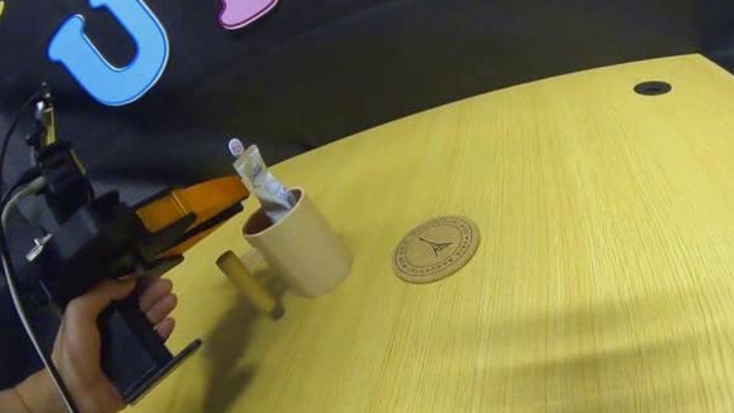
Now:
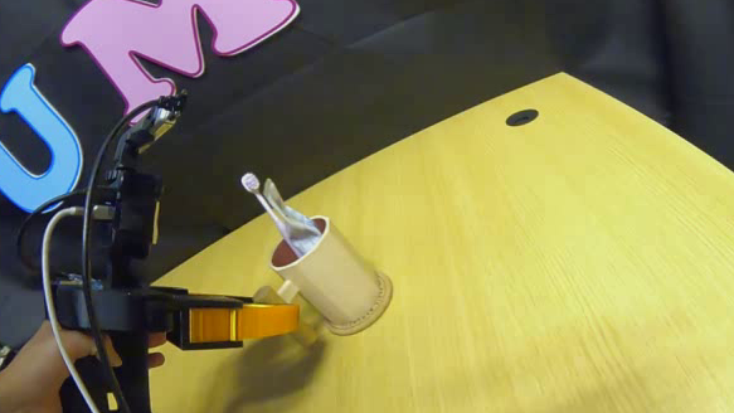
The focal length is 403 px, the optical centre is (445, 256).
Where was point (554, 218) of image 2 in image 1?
[681, 201]
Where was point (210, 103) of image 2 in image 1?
[314, 14]
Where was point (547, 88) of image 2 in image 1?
[681, 65]
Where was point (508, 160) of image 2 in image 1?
[633, 128]
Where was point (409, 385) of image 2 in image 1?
[471, 361]
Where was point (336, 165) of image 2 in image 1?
[440, 102]
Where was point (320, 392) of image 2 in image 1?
[363, 344]
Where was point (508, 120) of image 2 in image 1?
[636, 87]
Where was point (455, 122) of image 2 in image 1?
[578, 79]
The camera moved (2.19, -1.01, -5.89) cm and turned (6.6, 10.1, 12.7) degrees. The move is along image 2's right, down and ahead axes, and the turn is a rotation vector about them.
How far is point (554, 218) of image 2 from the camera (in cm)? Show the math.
Match in image 1: (681, 201)
Lens distortion: too large to triangulate
Estimated depth ≈ 39.1 cm
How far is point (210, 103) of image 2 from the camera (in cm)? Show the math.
Match in image 1: (314, 14)
Lens distortion: too large to triangulate
Estimated depth ≈ 54.4 cm
